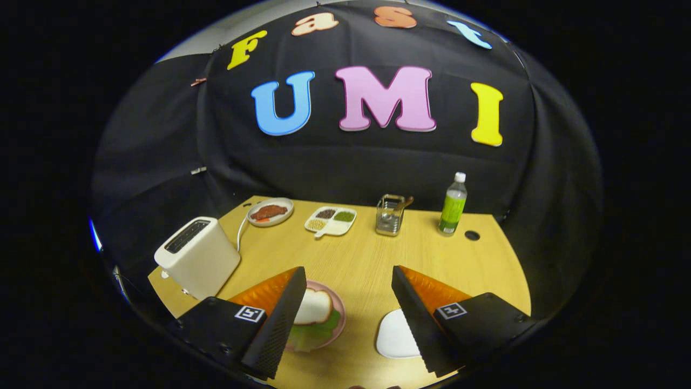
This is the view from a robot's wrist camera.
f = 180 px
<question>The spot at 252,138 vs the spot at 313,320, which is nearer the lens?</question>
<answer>The spot at 313,320</answer>
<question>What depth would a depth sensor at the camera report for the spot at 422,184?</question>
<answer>0.668 m</answer>
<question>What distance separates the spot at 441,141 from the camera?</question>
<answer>0.570 m</answer>
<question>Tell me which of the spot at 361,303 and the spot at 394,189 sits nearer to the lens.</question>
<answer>The spot at 361,303</answer>
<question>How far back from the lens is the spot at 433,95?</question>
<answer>0.483 m</answer>
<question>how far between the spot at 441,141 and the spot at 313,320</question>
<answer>0.732 m</answer>
